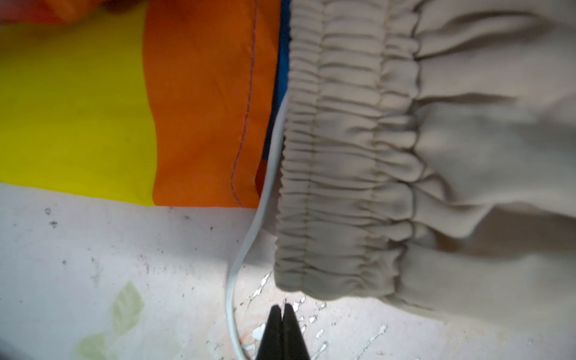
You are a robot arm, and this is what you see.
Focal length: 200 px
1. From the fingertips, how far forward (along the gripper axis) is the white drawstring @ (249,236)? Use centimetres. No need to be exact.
3 cm
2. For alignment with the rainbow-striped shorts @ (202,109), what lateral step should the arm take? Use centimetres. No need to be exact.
3 cm left
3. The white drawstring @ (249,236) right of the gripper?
No
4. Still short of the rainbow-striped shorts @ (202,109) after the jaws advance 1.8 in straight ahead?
No
